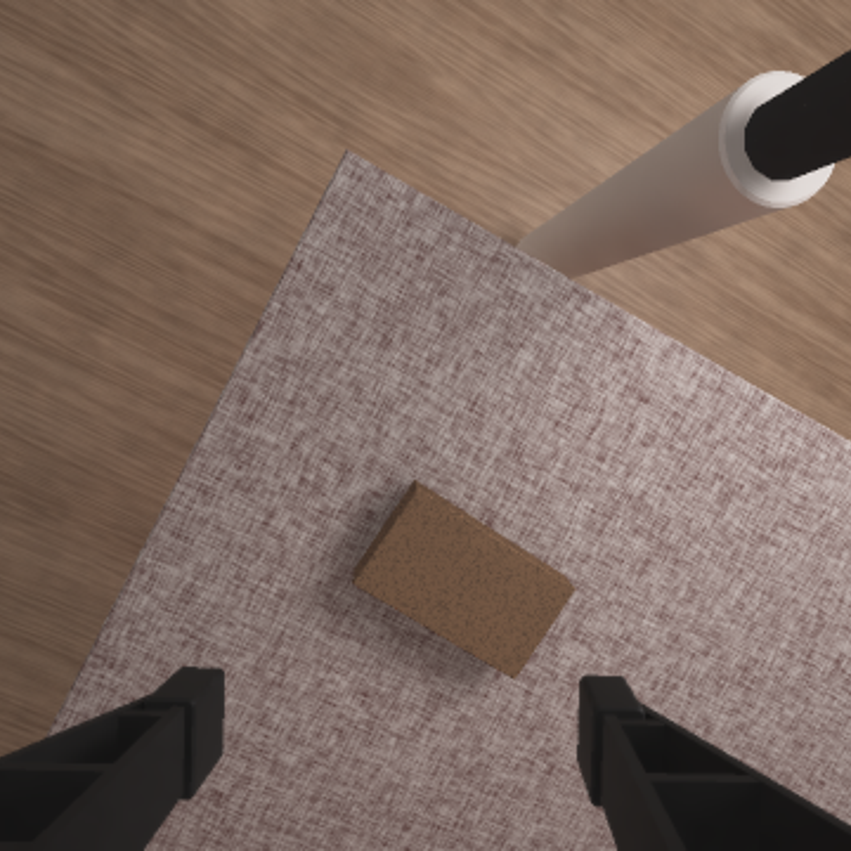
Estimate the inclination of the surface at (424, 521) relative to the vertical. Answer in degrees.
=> 90
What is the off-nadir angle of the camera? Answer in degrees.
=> 8
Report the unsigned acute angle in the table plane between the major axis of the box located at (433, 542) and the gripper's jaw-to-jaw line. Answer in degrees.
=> 33
